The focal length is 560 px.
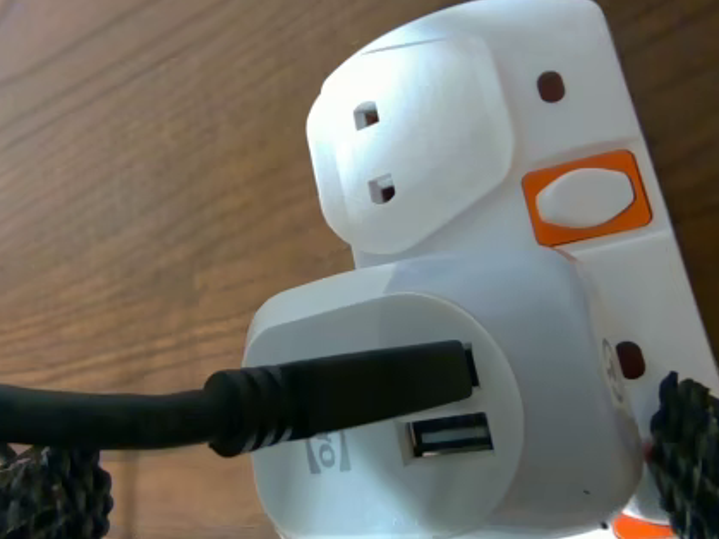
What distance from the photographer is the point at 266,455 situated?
101 millimetres

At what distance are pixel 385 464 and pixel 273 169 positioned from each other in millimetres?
113

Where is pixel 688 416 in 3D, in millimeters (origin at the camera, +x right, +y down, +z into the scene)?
(51, 23, 86)

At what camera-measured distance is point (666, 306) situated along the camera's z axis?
0.10 meters

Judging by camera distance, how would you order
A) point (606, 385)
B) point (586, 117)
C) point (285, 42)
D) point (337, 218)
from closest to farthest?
point (606, 385) < point (586, 117) < point (337, 218) < point (285, 42)

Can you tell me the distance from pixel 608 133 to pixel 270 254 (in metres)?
0.10

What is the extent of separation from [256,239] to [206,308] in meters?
0.03

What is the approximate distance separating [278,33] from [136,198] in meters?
0.08

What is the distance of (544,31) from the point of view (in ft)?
0.36

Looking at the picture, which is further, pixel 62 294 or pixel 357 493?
pixel 62 294

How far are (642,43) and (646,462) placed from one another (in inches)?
3.53

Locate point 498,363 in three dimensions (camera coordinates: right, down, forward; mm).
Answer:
(20, 13, 79)

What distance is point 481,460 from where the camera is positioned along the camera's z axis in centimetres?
8.0

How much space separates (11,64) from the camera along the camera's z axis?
0.875 feet

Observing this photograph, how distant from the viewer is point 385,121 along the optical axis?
0.12m

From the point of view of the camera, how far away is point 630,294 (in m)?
0.10

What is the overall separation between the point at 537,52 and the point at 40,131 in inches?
8.99

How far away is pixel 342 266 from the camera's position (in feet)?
0.53

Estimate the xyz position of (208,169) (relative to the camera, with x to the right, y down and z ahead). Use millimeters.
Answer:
(-52, -35, 192)

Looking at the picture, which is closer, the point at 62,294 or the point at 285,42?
the point at 285,42

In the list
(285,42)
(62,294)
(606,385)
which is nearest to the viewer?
(606,385)

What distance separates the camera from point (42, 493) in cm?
7.6

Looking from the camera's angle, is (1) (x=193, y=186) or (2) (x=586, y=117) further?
(1) (x=193, y=186)
